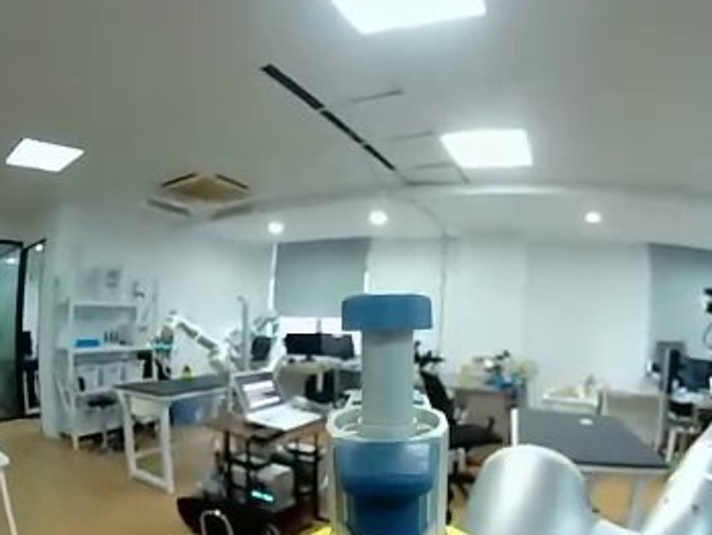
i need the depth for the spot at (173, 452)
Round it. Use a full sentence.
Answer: The camera depth at the spot at (173, 452) is 3.5 m.
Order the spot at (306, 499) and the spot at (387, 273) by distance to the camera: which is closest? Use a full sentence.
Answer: When the spot at (306, 499) and the spot at (387, 273) are compared by distance to the camera, the closer is the spot at (306, 499).
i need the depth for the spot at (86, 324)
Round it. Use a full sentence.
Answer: In camera coordinates, the spot at (86, 324) has a depth of 4.1 m.
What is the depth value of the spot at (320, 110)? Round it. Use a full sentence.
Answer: In this image, the depth of the spot at (320, 110) is roughly 2.7 m.
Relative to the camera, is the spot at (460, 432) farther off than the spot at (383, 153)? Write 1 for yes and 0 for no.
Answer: 0
